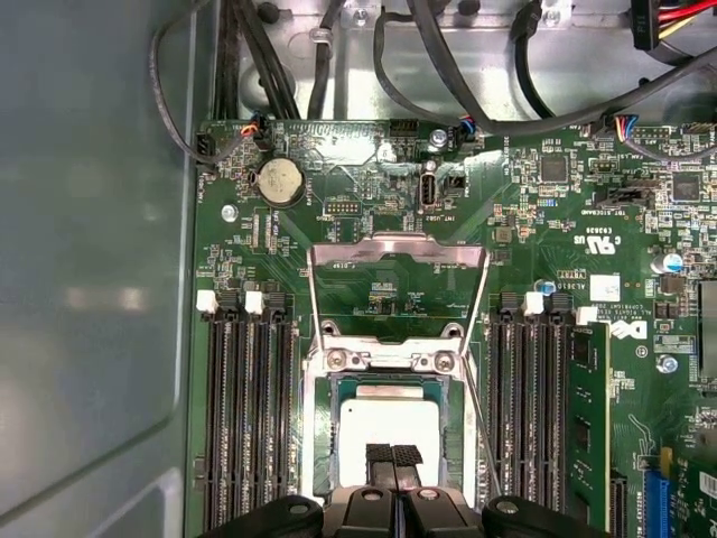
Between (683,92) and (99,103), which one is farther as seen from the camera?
(683,92)

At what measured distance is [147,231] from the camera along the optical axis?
0.554ft

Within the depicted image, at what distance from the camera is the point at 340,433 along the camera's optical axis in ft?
0.62

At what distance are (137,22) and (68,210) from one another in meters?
0.08

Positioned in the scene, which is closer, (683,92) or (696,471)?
(696,471)

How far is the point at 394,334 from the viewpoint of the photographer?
0.20 meters

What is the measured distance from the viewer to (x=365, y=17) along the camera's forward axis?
0.22 m

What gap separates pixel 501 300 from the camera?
186 mm

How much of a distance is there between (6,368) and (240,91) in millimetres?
167

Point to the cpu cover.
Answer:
(398, 250)

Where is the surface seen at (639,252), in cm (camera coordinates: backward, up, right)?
(-19.4, 1.0, 12.4)

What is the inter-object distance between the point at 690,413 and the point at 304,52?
0.25 meters

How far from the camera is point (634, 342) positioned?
19.3 centimetres

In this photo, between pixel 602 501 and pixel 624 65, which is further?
pixel 624 65

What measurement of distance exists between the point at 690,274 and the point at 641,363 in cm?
4.5

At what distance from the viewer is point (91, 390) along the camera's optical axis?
0.14 meters

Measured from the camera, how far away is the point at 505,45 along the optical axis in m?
0.21

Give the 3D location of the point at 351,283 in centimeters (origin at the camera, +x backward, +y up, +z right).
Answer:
(-19.9, -0.4, -0.3)
